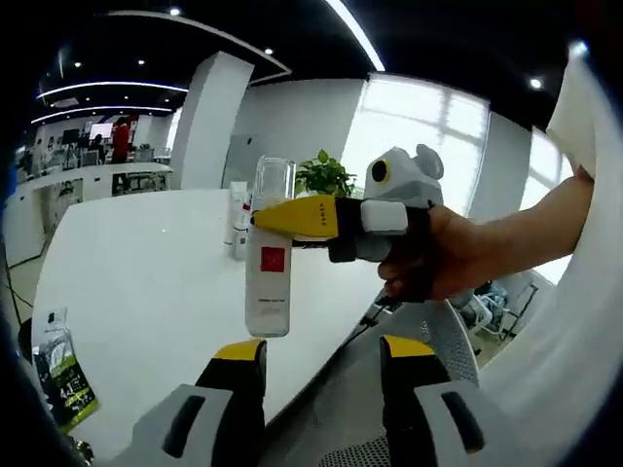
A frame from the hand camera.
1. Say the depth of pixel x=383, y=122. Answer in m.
2.21 metres
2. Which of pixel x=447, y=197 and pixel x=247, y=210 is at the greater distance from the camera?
pixel x=447, y=197
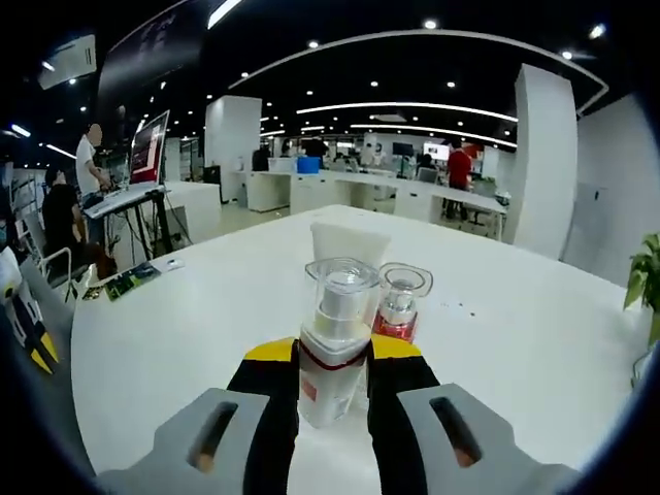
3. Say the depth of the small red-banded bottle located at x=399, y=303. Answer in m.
0.13 metres
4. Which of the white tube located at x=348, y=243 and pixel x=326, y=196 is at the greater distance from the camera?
pixel x=326, y=196
